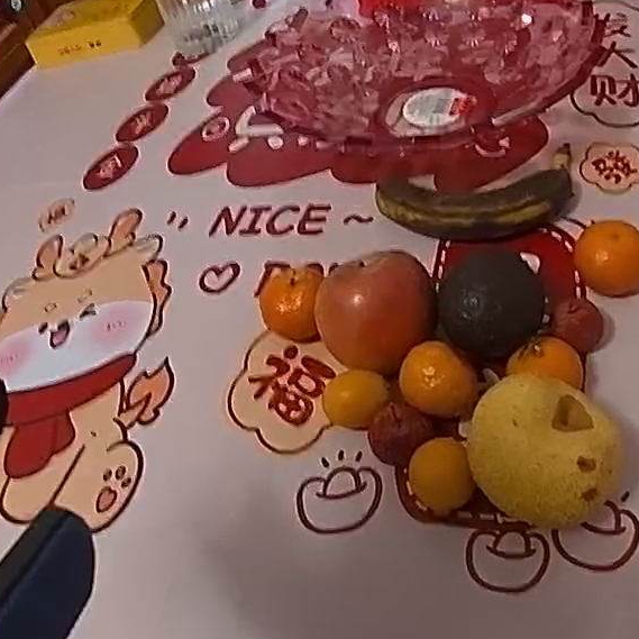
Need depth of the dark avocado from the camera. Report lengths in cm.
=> 34.3
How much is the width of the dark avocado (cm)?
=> 5.7
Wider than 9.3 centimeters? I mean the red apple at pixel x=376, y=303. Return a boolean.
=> false
